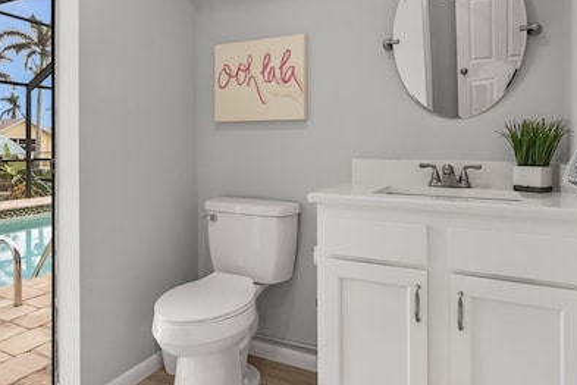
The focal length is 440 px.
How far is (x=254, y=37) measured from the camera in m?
2.32

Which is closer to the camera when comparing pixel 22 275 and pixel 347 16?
pixel 347 16

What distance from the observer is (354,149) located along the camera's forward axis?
85.3 inches

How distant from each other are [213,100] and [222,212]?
647 mm

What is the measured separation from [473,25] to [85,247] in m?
1.92

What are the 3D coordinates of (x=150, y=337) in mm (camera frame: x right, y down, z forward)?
(-692, 711, 2272)

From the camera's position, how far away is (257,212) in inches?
86.8

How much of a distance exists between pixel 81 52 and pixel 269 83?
3.02 ft

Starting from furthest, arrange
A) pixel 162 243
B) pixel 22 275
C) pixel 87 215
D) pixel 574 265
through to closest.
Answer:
pixel 22 275 > pixel 162 243 > pixel 87 215 > pixel 574 265

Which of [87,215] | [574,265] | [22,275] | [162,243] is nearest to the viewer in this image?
[574,265]

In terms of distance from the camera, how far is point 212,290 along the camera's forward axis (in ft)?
6.82

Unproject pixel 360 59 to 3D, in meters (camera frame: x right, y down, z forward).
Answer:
(0.35, -0.65, 2.11)

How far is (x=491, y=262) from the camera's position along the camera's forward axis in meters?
1.43

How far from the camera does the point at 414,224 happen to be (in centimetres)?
152

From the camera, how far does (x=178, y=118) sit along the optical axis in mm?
2368

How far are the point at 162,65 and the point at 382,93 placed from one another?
1123 mm

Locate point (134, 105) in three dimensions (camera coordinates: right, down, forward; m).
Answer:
(-0.74, -0.42, 2.07)

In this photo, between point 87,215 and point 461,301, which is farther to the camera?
point 87,215

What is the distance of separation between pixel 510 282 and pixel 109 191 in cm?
160

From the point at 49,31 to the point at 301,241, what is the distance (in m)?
1.58

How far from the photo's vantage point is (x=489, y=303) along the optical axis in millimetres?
1453

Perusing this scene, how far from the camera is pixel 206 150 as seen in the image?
251 cm

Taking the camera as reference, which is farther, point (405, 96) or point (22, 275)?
point (22, 275)
